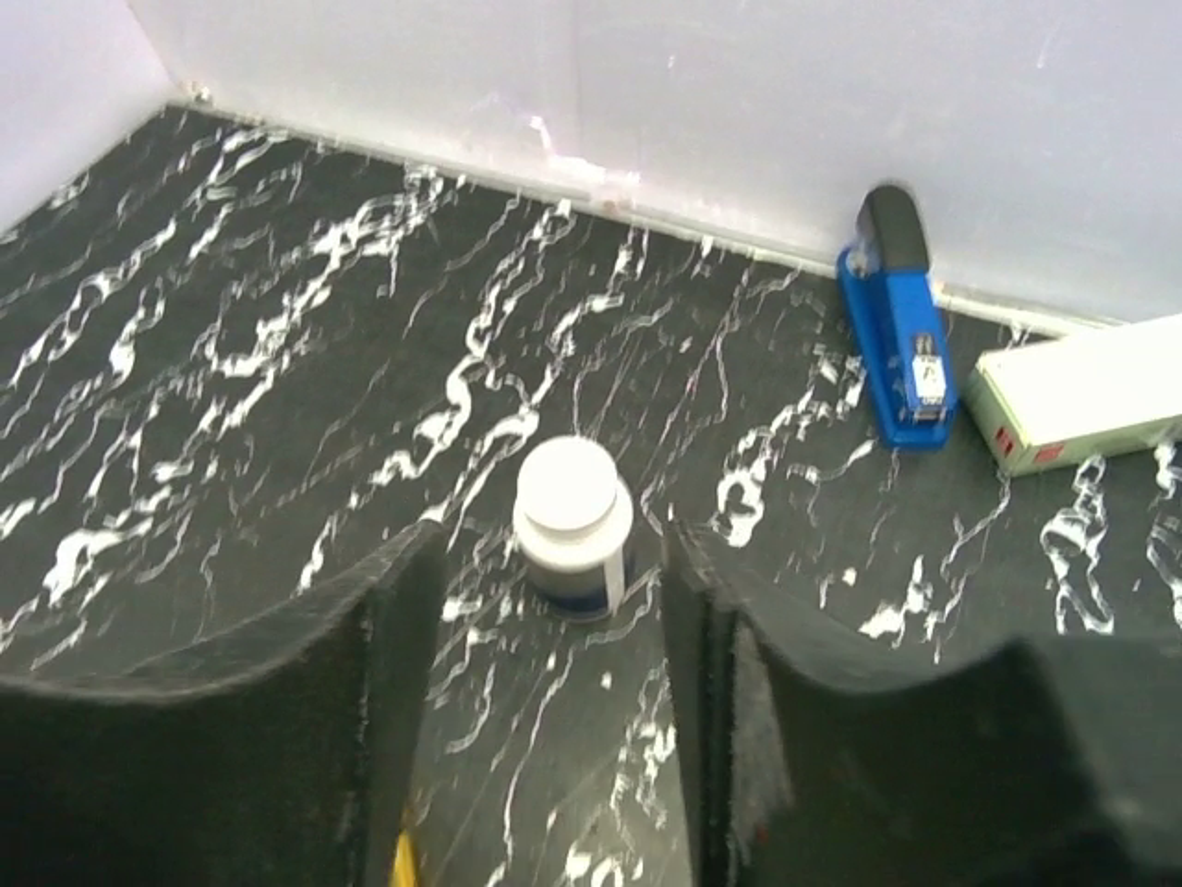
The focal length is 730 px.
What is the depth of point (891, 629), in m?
0.331
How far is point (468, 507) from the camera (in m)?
0.379
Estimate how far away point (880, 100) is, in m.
0.398
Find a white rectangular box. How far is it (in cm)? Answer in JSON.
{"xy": [1097, 392], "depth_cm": 35.3}
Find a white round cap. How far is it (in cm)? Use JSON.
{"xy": [567, 479], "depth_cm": 28.2}
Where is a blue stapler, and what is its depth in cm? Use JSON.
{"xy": [896, 322], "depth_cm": 37.6}
